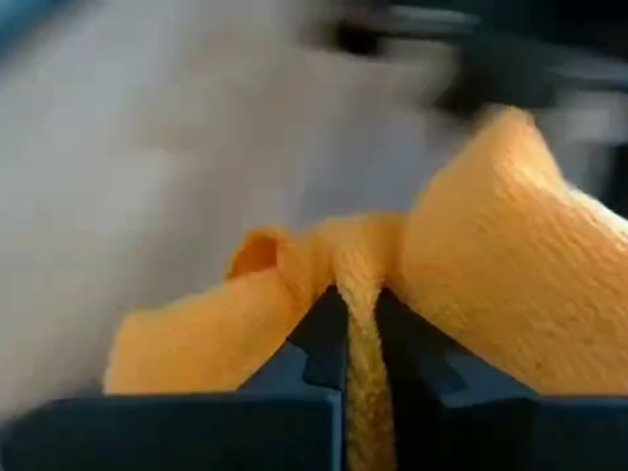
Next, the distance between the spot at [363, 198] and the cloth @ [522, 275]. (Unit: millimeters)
80mm
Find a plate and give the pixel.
No plate in view
